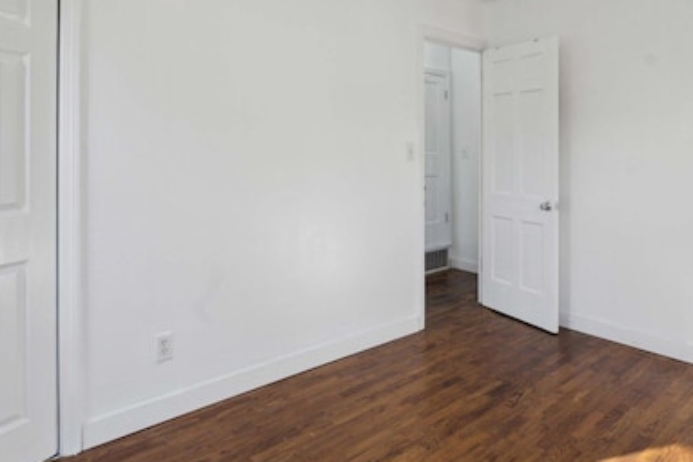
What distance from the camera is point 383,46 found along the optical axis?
350 cm

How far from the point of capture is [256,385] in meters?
3.09

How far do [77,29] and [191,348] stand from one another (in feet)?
5.32

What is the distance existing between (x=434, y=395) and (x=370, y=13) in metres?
2.47

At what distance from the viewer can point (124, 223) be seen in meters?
2.56

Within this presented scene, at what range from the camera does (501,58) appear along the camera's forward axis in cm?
398

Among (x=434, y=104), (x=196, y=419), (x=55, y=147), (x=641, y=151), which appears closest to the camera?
(x=55, y=147)

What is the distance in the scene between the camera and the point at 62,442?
2.48 meters

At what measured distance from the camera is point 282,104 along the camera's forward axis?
3.04 m

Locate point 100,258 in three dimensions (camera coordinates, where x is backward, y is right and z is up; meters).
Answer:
(-2.50, -1.11, -0.11)

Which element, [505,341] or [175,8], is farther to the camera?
[505,341]

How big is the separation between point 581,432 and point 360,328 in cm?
156

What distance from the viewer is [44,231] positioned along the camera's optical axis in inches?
92.4

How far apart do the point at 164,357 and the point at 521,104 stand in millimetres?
3021

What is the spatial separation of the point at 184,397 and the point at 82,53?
174 centimetres

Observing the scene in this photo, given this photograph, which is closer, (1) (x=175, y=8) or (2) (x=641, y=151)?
(1) (x=175, y=8)

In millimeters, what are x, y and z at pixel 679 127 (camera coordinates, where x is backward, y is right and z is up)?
(-3164, 2203, 682)

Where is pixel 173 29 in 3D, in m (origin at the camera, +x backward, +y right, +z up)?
(-2.59, -0.85, 1.01)

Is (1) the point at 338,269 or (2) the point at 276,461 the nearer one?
(2) the point at 276,461

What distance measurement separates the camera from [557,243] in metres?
3.75

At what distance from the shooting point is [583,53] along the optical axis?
360 cm

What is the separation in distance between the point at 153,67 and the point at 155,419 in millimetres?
1729

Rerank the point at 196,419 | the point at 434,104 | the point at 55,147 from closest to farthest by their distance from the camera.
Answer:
1. the point at 55,147
2. the point at 196,419
3. the point at 434,104
